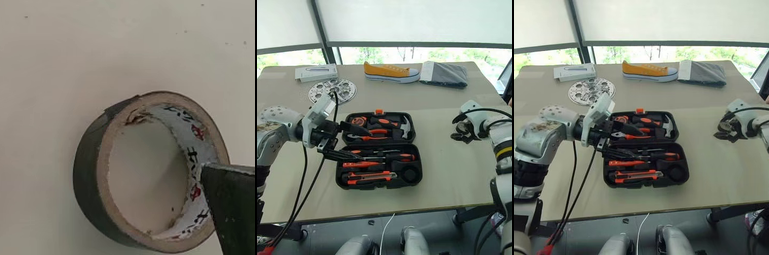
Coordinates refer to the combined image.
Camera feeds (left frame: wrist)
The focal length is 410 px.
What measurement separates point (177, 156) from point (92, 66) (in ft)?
0.14

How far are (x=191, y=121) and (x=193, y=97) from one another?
0.065ft

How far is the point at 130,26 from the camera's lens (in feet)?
0.49

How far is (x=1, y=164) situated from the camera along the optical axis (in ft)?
0.38

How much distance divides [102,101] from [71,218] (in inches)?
1.58

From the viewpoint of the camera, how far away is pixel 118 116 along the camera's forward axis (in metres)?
0.12

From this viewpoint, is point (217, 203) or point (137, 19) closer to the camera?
point (217, 203)

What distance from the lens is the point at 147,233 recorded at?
0.422 feet

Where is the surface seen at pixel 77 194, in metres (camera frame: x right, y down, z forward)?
(-0.015, 0.021, 0.124)

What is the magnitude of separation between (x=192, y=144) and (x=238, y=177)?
5.5 cm

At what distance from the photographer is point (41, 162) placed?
0.403 ft

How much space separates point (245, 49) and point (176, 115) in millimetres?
49

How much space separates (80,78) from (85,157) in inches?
1.14

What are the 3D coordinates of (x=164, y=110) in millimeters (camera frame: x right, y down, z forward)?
(11, -5, 137)

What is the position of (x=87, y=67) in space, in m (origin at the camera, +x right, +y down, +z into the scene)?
(-0.014, -0.020, 0.138)

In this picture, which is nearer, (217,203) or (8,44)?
(217,203)

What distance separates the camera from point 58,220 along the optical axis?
122mm

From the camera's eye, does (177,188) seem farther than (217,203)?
Yes

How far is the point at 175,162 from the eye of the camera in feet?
0.48

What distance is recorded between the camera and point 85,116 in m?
0.13

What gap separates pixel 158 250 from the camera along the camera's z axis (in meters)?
0.12
